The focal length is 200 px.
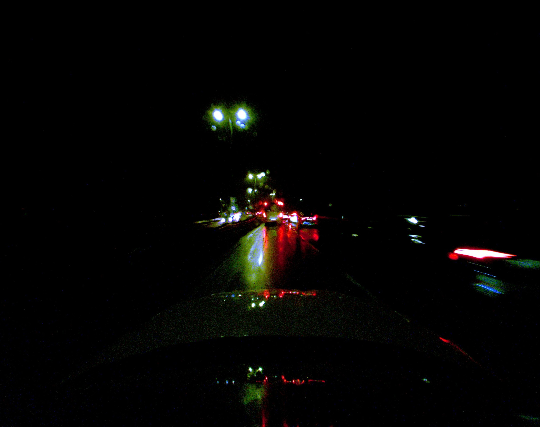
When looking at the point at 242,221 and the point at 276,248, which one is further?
the point at 242,221

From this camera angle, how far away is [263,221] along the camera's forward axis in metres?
27.1

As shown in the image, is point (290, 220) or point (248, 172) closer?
point (248, 172)

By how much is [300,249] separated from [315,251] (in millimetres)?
713

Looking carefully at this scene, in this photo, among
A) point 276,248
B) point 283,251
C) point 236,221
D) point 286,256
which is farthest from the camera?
point 236,221

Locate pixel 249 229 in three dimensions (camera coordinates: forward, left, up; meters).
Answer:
(19.22, 2.34, -1.64)

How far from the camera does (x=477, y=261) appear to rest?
295 cm

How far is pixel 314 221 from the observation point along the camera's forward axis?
20902 millimetres

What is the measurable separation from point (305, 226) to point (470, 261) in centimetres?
1781

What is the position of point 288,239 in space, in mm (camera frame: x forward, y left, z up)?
(11951, -889, -1592)

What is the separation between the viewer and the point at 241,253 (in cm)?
795

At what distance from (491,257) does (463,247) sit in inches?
12.5

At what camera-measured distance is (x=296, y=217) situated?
3401 centimetres

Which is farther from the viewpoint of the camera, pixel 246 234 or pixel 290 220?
pixel 290 220

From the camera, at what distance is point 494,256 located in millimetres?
2876

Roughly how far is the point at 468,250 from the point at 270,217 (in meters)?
24.4

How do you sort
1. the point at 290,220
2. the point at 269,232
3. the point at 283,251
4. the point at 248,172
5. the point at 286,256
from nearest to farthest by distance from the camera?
the point at 286,256 → the point at 283,251 → the point at 248,172 → the point at 269,232 → the point at 290,220

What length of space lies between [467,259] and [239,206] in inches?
627

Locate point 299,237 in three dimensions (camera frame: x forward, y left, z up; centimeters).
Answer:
(1283, -163, -157)

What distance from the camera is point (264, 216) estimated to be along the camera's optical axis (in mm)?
27186

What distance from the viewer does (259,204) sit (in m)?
33.5

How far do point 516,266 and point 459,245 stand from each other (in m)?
0.65

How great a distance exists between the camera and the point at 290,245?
990 centimetres
